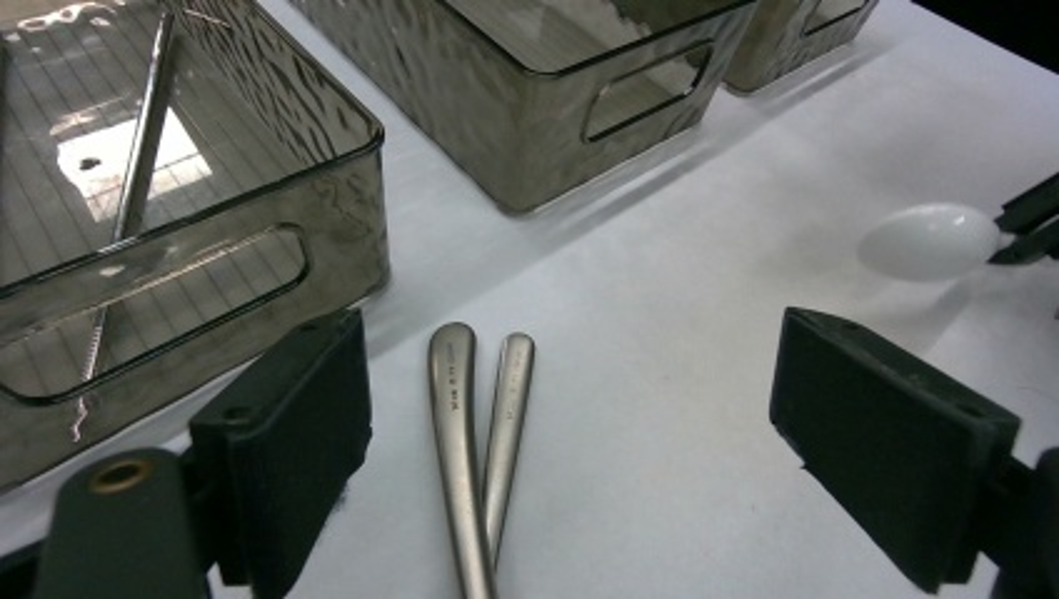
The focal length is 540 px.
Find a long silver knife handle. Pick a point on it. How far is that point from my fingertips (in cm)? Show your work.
Where the fingertips would meet: at (575, 335), depth: about 11.4 cm
Long silver knife handle: at (515, 355), depth: about 21.4 cm
Forward = object depth - fingertip depth = 21.4 - 11.4 = 10.0 cm
Right of the fingertips: about -1.5 cm
Down from the fingertips: about 1.4 cm
Distance = sqrt(forward^2 + right^2 + down^2) = sqrt(10.0^2 + (-1.5)^2 + 1.4^2) = 10.2 cm
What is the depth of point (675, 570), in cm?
17.8
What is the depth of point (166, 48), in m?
0.29
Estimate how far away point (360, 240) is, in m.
0.19
